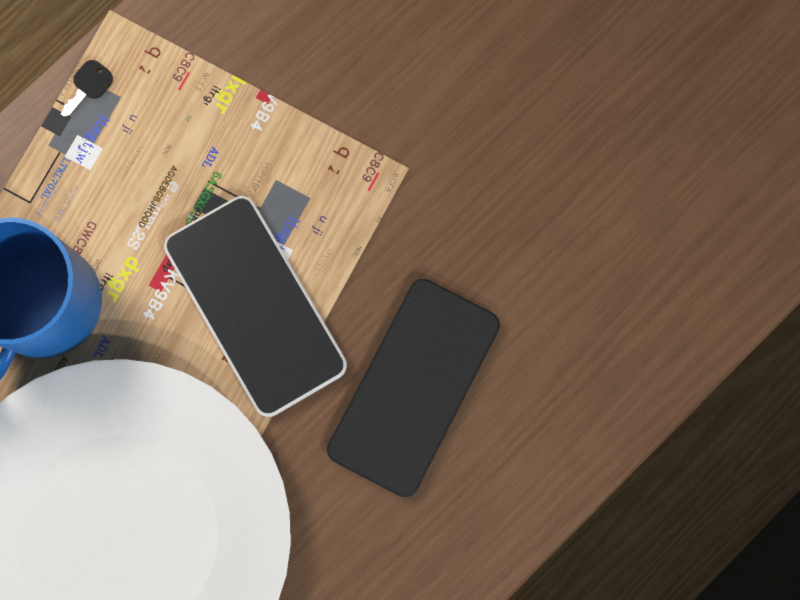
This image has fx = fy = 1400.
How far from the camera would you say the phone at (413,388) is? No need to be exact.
40 inches
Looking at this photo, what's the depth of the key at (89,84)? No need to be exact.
41 inches
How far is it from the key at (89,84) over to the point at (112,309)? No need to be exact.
7 inches
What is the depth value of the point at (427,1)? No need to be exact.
42 inches
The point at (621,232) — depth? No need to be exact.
41 inches
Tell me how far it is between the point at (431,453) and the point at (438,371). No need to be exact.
2 inches
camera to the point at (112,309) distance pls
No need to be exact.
40 inches
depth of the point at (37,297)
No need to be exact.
40 inches
